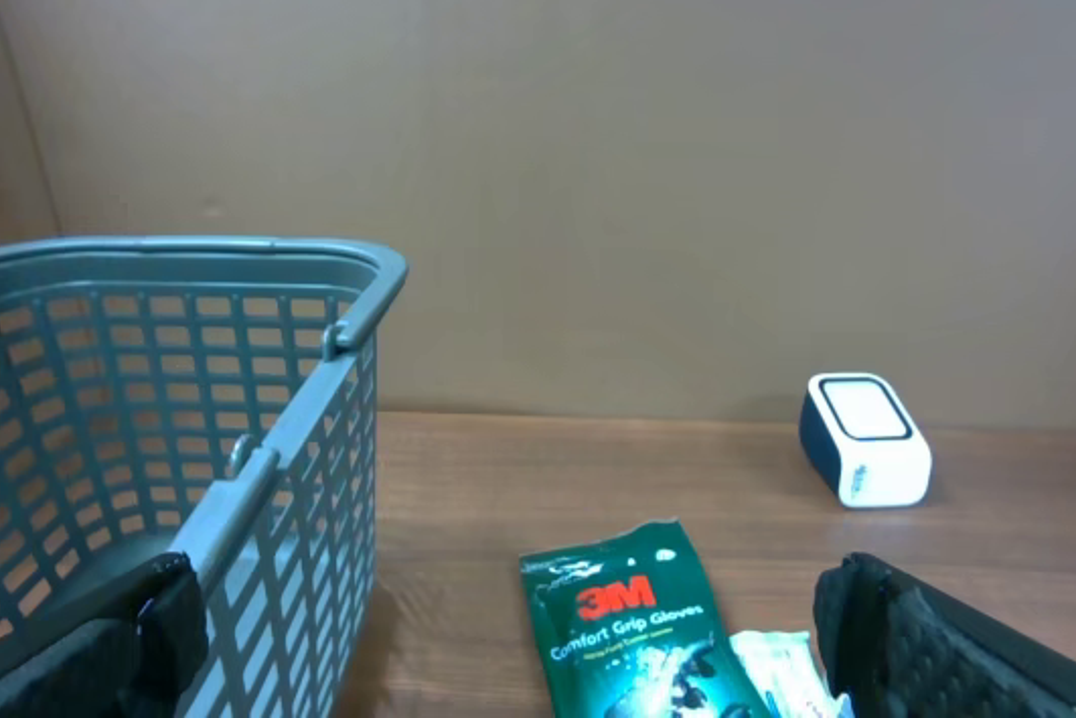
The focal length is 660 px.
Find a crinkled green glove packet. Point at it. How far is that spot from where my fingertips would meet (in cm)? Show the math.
Where the fingertips would meet: pixel (514, 587), depth ~ 9.5 cm
Crinkled green glove packet: pixel (633, 645), depth ~ 44.6 cm
Ahead = object depth - fingertip depth = 44.6 - 9.5 = 35.1 cm
Right of the fingertips ~ 7.8 cm
Down from the fingertips ~ 16.5 cm
Total distance = sqrt(ahead**2 + right**2 + down**2) = sqrt(35.1**2 + 7.8**2 + 16.5**2) = 39.6 cm
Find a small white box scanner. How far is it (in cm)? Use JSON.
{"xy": [858, 433], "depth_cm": 63.1}
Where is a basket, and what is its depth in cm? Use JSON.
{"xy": [98, 366], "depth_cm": 50.8}
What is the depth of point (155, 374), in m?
0.499
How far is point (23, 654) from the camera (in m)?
0.064
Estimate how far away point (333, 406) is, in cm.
29.3
